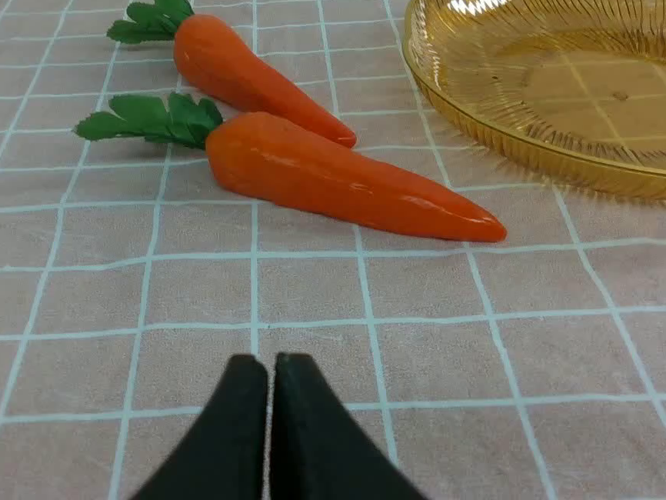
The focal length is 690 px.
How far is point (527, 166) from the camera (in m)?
0.350
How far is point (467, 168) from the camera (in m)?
0.359
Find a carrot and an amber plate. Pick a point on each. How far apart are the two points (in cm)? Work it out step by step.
Carrot: at (276, 164), depth ≈ 32.6 cm
Amber plate: at (574, 45), depth ≈ 44.3 cm
Difference across the image ≈ 21.1 cm
Depth difference = 44.3 - 32.6 = 11.7 cm
Total distance = √(difference across the image² + depth difference²) = √(21.1² + 11.7²) = 24.1 cm
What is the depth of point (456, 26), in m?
0.444
